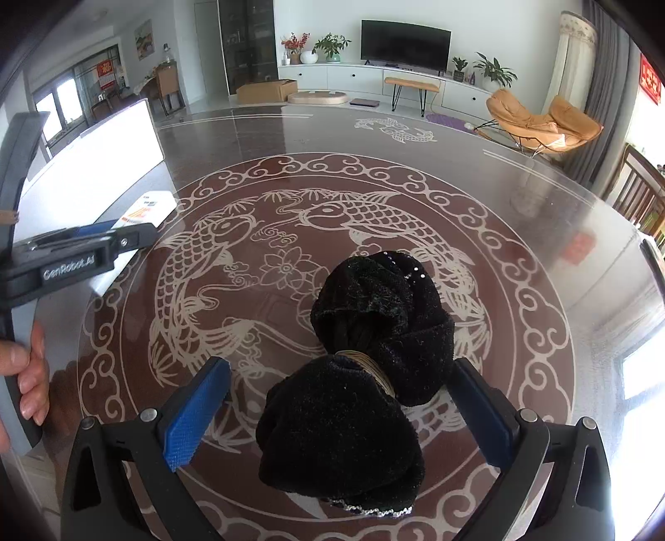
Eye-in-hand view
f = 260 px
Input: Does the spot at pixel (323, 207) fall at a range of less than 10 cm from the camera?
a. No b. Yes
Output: a
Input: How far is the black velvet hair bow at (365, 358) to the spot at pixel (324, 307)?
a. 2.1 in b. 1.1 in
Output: b
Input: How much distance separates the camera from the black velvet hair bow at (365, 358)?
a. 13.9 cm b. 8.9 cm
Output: b
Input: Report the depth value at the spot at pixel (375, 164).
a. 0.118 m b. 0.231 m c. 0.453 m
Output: b
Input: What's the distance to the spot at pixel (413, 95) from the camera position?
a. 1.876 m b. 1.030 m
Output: a
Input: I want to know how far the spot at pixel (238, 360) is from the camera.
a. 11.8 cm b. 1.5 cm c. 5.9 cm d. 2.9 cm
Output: a
